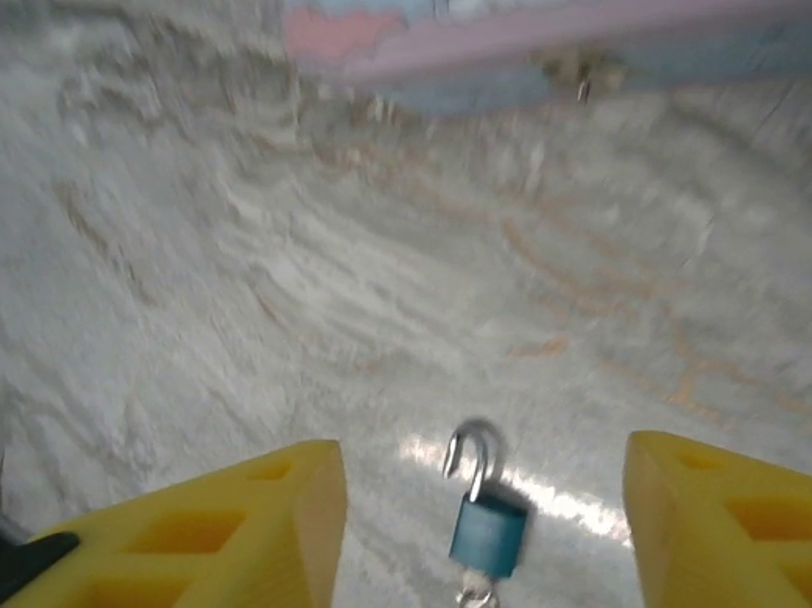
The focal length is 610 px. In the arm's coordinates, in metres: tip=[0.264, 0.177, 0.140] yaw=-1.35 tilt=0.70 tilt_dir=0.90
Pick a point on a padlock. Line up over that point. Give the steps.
Padlock: at (487, 527)
Where the gripper would land: (659, 364)
Offset right in the picture ≈ -0.063 m
Offset up in the picture ≈ -0.060 m
Picture right, in the arm's axes = (cos(yaw), sin(yaw)) = (cos(-1.35), sin(-1.35)) = (0.219, -0.976)
Picture up, in the arm's axes = (-sin(yaw), cos(yaw)) = (0.976, 0.219)
Move = offset right × picture right + offset up × picture up = -0.063 × (0.219, -0.976) + (-0.060) × (0.976, 0.219) = (-0.072, 0.048) m
New position = tip + move = (0.264, 0.177) + (-0.072, 0.048) = (0.192, 0.225) m
Distance to move = √((-0.072)² + 0.048²) = 0.087 m
Lined up before the move (within 0.02 m)? 0.087 ≥ 0.02, so no
